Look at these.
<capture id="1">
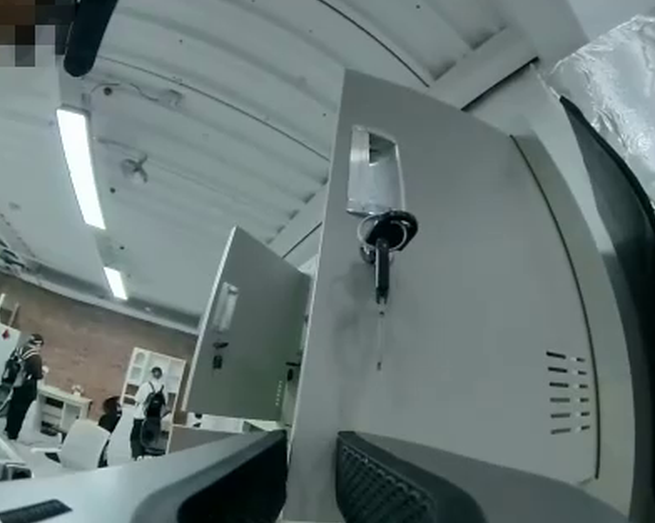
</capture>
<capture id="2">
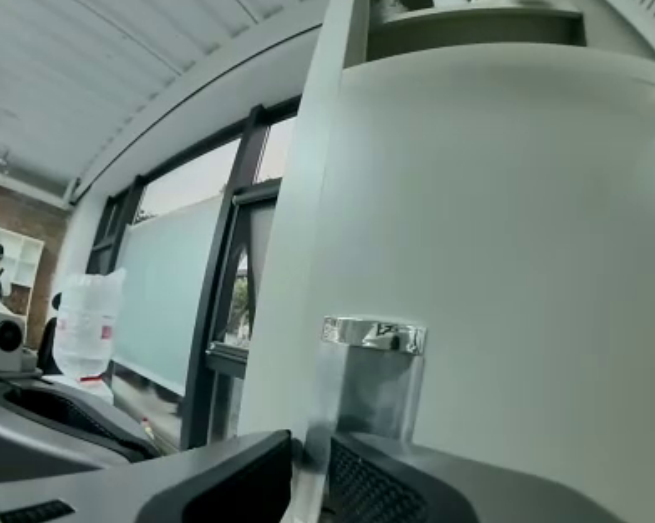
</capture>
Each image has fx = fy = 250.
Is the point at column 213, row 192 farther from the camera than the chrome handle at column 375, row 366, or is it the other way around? The point at column 213, row 192, I'd say.
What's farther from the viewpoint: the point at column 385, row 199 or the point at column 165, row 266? The point at column 165, row 266 sits farther back.
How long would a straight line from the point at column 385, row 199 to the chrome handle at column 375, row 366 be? approx 81mm
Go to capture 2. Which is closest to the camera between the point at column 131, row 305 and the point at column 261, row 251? the point at column 261, row 251
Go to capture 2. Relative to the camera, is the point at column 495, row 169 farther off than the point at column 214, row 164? No.
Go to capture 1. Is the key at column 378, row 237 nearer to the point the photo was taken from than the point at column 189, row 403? Yes.
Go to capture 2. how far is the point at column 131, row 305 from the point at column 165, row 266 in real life I get 586mm.
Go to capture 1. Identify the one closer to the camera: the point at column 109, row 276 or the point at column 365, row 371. The point at column 365, row 371 sits closer.
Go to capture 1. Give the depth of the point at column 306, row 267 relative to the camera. Maybe 734mm.
